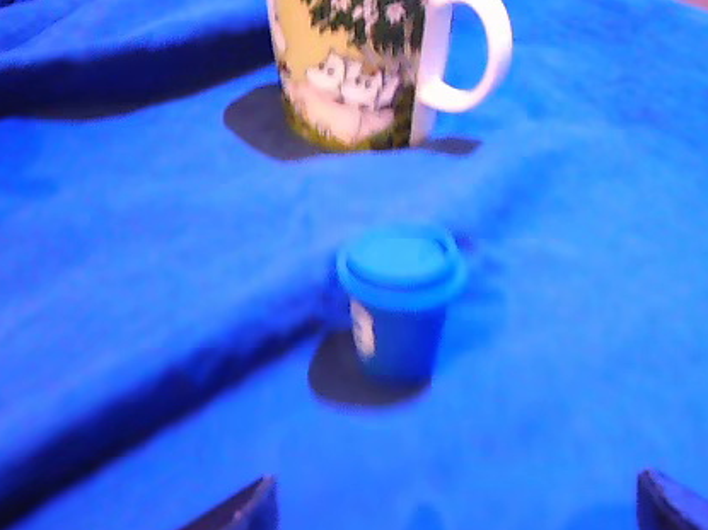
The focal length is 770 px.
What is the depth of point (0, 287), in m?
0.247
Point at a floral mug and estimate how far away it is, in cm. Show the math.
Location: (359, 5)
Opposite edges: (271, 37), (503, 8)
Span in pixels = √((503 - 271)² + (37 - 8)²) = 234 px
Physical span ≈ 9.4 cm
Distance = focal length × physical span / span in pixels = 770 × 9.4 / 234 = 30.9 cm
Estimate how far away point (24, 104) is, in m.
0.318
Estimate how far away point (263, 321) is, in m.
0.226
